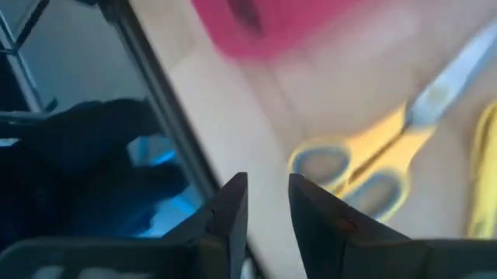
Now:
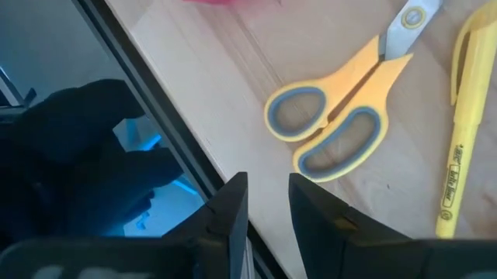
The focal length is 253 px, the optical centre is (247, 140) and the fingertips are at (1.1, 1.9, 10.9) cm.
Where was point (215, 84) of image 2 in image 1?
[244, 128]
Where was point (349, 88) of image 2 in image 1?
[374, 151]
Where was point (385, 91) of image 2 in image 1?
[408, 158]
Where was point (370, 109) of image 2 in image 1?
[392, 174]
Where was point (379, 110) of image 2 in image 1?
[400, 176]
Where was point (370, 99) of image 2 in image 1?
[393, 165]
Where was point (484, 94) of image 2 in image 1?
out of view
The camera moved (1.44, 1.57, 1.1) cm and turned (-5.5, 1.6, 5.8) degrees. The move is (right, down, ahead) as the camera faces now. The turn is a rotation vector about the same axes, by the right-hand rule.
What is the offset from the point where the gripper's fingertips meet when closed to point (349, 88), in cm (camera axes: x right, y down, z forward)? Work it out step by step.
Same point in image 1: (374, 151)
Lens distortion: small
Corrected for the turn = (374, 151) rotated by (5.5, -1.6, -5.8) degrees = (365, 114)
Disparity in y = 114 - 88 = 26 px
Pixels from centre = 114 - 140 = -26 px
Depth = (focal length * move down - pixels from centre * move ahead) / disparity = (253 * 1.57 - (-26) * 1.1) / 26 = (397.21 - (-28.6)) / 26 = 425.81 / 26 = 16.4 cm
Right of the camera = (x - centre x) * depth / focal length = (349 - 247) * 16.4 / 253 = 6.6 cm
Down from the camera = (y - centre y) * depth / focal length = (88 - 140) * 16.4 / 253 = -3.4 cm
Offset = (right, down, depth) - fingertips = (6.6, -3.4, 16.4) - (1.1, 1.9, 10.9) = (5.5, -5.3, 5.5) cm
Is that point where the fingertips would close? no
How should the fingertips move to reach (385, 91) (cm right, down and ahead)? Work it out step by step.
Same point in image 1: (408, 158)
Lens distortion: small
Corrected for the turn = (408, 158) rotated by (5.5, -1.6, -5.8) degrees = (398, 118)
Disparity in y = 118 - 91 = 27 px
Pixels from centre = 118 - 140 = -22 px
Depth = (focal length * move down - pixels from centre * move ahead) / disparity = (253 * 1.57 - (-22) * 1.1) / 27 = (397.21 - (-24.2)) / 27 = 421.41 / 27 = 15.6 cm
Right of the camera = (x - centre x) * depth / focal length = (385 - 247) * 15.6 / 253 = 8.5 cm
Down from the camera = (y - centre y) * depth / focal length = (91 - 140) * 15.6 / 253 = -3.0 cm
Offset = (right, down, depth) - fingertips = (8.5, -3.0, 15.6) - (1.1, 1.9, 10.9) = (7.4, -4.9, 4.7) cm
Is that point where the fingertips would close? no
